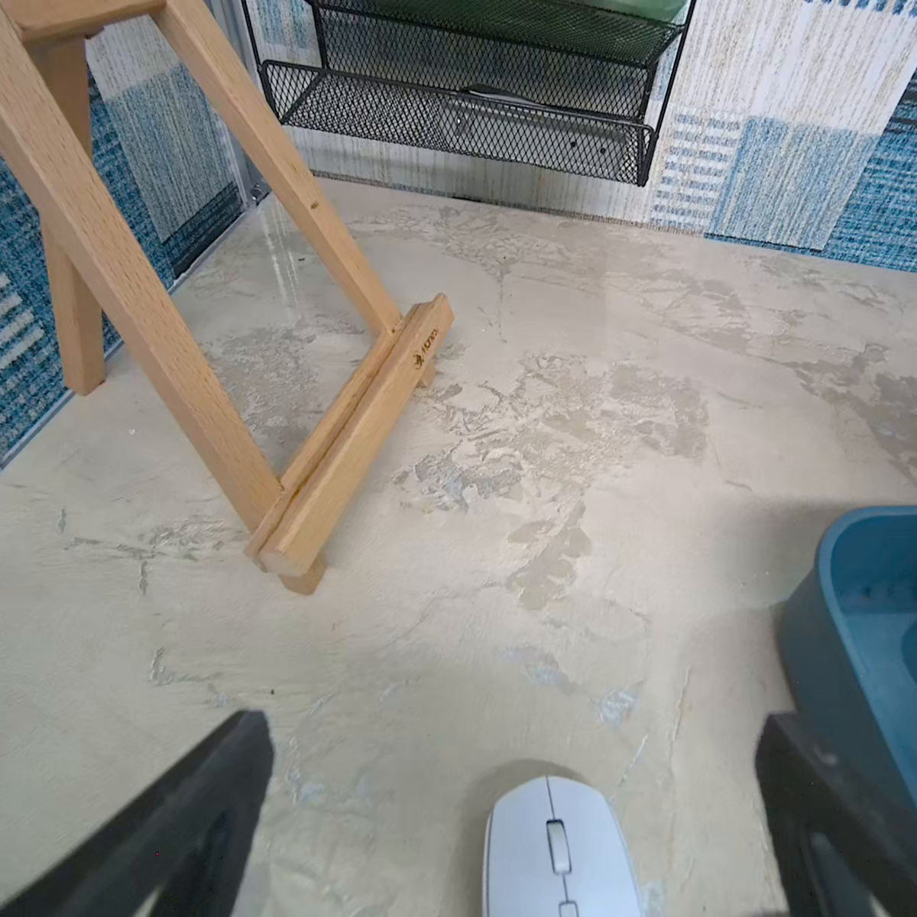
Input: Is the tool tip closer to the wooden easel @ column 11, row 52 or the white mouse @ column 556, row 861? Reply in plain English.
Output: The white mouse is the nearer one.
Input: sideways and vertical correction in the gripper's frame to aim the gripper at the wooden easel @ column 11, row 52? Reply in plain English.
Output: The gripper should go 15.5 cm to the left and 11.8 cm up.
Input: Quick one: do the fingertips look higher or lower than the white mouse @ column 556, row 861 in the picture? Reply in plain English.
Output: The fingertips are higher in the picture.
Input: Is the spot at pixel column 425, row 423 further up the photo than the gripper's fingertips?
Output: Yes.
